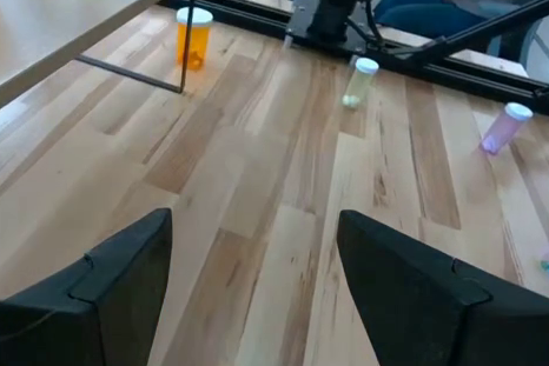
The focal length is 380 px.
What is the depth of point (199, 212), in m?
0.333
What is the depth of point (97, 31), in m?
0.251
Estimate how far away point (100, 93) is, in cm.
43.4
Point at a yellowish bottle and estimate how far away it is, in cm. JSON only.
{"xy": [359, 84], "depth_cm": 47.1}
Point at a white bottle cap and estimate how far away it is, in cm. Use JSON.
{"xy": [520, 112], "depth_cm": 42.6}
